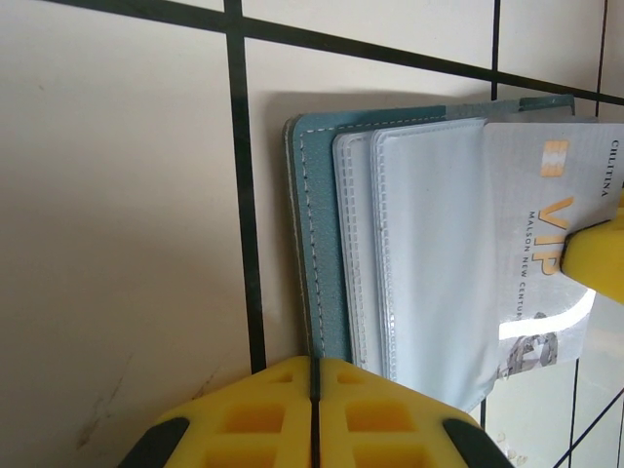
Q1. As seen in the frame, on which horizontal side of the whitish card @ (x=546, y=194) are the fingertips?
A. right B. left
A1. B

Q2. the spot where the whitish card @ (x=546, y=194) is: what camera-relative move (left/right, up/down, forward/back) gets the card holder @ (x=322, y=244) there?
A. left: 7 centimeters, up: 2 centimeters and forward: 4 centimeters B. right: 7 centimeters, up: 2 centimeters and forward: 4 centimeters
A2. B

